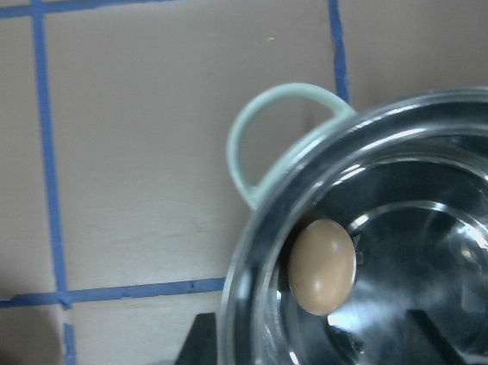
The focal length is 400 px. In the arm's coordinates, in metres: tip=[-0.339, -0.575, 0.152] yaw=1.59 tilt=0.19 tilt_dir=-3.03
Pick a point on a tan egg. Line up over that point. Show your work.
Tan egg: pixel (322, 258)
Spot straight below the gripper: (302, 292)
Error right in the picture ≈ 0.013 m
Error up in the picture ≈ 0.020 m
Picture right, in the arm's axes = (cos(yaw), sin(yaw)) = (cos(1.59), sin(1.59)) = (-0.019, 1.000)
Picture up, in the arm's axes = (-sin(yaw), cos(yaw)) = (-1.000, -0.019)
Move = error right × picture right + error up × picture up = 0.013 × (-0.019, 1.000) + 0.020 × (-1.000, -0.019) = (-0.020, 0.013) m
Target = tip + move = (-0.339, -0.575) + (-0.020, 0.013) = (-0.359, -0.562) m
Distance to move = √((-0.020)² + 0.013²) = 0.024 m
Already lined up (within 0.02 m)? 0.024 ≥ 0.02, so no
